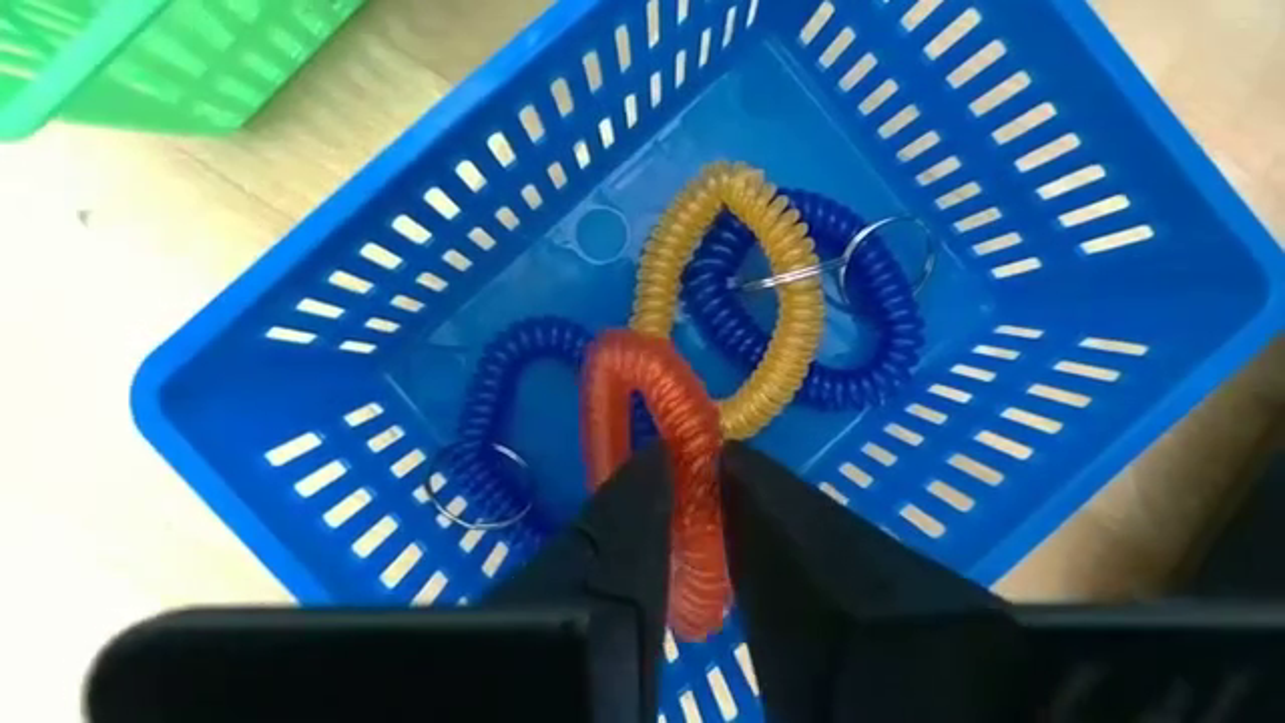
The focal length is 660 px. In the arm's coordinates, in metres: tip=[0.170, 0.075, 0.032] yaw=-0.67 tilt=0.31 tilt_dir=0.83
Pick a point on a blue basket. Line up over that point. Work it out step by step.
Blue basket: pixel (966, 113)
Where the gripper would land: (702, 469)
Error right in the picture ≈ 0.055 m
Error up in the picture ≈ 0.066 m
Picture right, in the arm's axes = (cos(yaw), sin(yaw)) = (cos(-0.67), sin(-0.67)) = (0.784, -0.621)
Picture up, in the arm's axes = (-sin(yaw), cos(yaw)) = (0.621, 0.784)
Move = error right · picture right + error up · picture up = 0.055 · (0.784, -0.621) + 0.066 · (0.621, 0.784) = (0.084, 0.018) m
Target = tip + move = (0.170, 0.075) + (0.084, 0.018) = (0.254, 0.093) m
Distance to move = √(0.084² + 0.018²) = 0.086 m
Lined up before moving (within 0.02 m)? 0.086 ≥ 0.02, so no
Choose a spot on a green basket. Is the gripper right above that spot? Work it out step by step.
Green basket: pixel (171, 67)
Where the gripper would land: (702, 469)
Error right in the picture ≈ -0.092 m
Error up in the picture ≈ 0.068 m
Picture right, in the arm's axes = (cos(yaw), sin(yaw)) = (cos(-0.67), sin(-0.67)) = (0.784, -0.621)
Picture up, in the arm's axes = (-sin(yaw), cos(yaw)) = (0.621, 0.784)
Move = error right · picture right + error up · picture up = -0.092 · (0.784, -0.621) + 0.068 · (0.621, 0.784) = (-0.030, 0.110) m
Target = tip + move = (0.170, 0.075) + (-0.030, 0.110) = (0.140, 0.185) m
Distance to move = √((-0.030)² + 0.110²) = 0.114 m
Lined up (within 0.02 m)? 0.114 ≥ 0.02, so no
